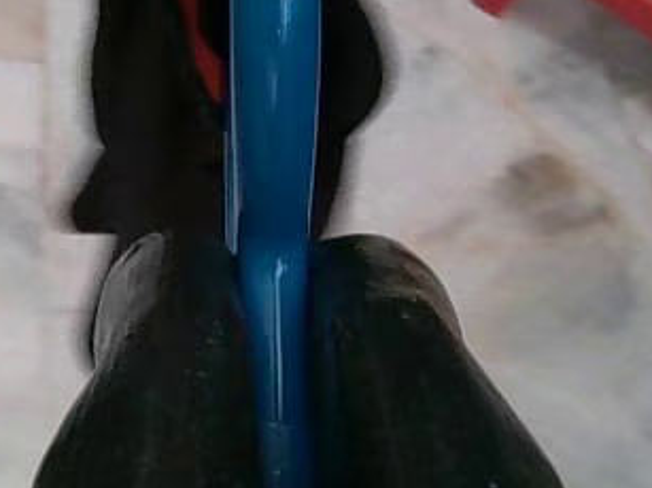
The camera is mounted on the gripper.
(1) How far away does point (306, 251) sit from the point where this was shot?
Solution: It's roughly 0.087m from the lens.
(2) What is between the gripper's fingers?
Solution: A shiny blue bar-like object is between the gripper's fingers.
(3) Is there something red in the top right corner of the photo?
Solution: Yes, there is.
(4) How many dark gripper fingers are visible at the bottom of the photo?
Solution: Two
